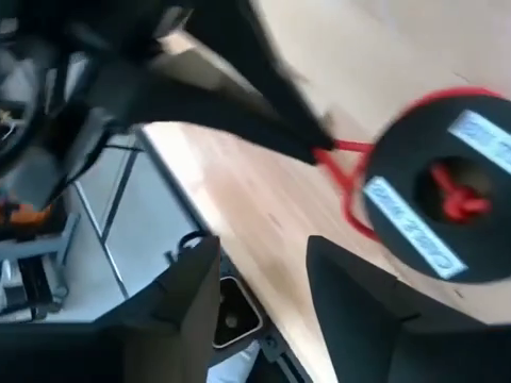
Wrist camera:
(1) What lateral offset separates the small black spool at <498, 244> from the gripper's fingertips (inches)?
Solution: For the small black spool at <498, 244>: 3.1 inches right.
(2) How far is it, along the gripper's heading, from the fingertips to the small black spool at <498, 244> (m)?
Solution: Around 0.006 metres to go.
